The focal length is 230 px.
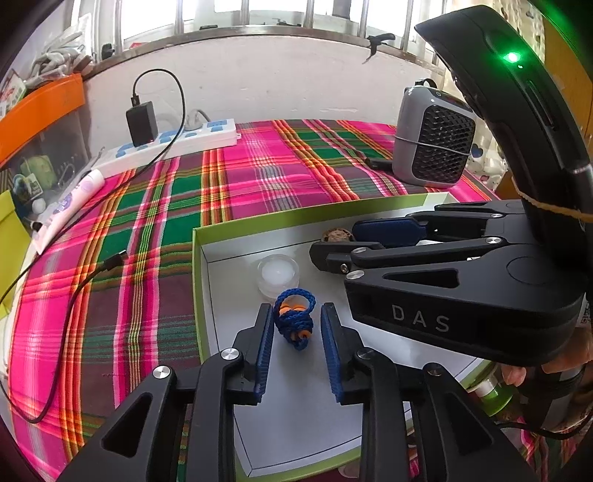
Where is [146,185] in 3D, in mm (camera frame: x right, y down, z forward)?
(-190, -84, 234)

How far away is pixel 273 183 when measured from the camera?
235 millimetres

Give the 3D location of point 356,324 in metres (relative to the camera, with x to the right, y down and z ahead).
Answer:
(0.038, 0.046, 0.137)

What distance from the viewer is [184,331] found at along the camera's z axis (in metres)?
0.126

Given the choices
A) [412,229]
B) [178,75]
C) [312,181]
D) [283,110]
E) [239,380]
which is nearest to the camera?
[239,380]

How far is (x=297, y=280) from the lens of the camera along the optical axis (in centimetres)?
14.1

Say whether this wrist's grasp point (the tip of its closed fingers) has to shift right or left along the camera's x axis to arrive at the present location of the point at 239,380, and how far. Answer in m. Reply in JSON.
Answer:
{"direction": "left", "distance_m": 0.019}

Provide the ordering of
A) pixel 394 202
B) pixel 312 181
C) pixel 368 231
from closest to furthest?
pixel 368 231
pixel 394 202
pixel 312 181

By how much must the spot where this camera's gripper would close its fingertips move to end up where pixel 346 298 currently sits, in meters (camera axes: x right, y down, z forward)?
(0.034, -0.004, 0.019)

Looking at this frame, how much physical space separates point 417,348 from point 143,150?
398 millimetres

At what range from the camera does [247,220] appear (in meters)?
0.147

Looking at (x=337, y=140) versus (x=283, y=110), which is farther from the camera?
(x=283, y=110)

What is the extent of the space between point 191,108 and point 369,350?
522 millimetres

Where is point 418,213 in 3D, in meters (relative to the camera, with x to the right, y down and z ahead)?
(0.082, -0.026, 0.136)

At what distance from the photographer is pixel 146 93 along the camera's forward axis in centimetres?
31.2

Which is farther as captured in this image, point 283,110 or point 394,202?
point 283,110

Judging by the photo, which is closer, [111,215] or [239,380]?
[239,380]

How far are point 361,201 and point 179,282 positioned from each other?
0.490 ft

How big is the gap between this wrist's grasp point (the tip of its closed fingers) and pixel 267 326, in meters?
0.034

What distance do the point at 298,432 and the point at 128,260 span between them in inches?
7.22

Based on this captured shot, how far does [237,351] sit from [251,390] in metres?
0.017

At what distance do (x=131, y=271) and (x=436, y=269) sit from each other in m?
0.200

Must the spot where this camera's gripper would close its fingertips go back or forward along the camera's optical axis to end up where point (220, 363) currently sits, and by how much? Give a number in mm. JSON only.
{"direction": "back", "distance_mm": 59}

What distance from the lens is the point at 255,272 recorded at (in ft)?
0.523

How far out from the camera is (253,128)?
36.7 centimetres

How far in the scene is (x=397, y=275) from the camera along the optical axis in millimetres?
69

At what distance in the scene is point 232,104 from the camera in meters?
0.405
